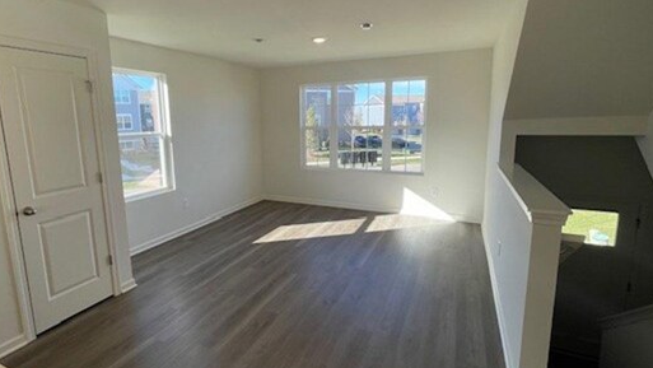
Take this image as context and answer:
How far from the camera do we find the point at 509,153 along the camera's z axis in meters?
3.22

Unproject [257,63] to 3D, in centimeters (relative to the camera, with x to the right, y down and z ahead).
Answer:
(-108, -189, 512)

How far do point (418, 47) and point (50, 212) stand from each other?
4222 mm

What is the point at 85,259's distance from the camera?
2.63m

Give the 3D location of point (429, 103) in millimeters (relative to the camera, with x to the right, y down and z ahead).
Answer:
(1448, -1147, 4871)

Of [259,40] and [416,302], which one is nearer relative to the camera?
[416,302]

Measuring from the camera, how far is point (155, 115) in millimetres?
3948

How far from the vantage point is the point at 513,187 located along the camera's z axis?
2.34 meters

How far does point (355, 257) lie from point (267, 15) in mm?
2565

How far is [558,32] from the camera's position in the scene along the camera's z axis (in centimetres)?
228

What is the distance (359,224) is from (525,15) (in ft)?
10.5

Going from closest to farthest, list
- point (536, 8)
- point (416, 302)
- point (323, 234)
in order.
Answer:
point (536, 8), point (416, 302), point (323, 234)

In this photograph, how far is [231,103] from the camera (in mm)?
5124

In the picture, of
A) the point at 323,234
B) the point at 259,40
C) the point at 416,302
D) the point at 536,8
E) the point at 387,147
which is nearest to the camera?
the point at 536,8

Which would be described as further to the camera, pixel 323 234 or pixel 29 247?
pixel 323 234

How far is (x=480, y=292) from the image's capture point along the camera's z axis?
10.2ft

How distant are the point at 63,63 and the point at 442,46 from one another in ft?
13.1

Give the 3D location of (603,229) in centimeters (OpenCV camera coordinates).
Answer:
(315, 51, 415)

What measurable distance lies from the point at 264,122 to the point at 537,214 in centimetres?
486

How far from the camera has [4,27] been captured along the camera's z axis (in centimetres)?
199

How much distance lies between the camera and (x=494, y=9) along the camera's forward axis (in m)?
2.78

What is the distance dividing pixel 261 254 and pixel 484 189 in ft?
10.2
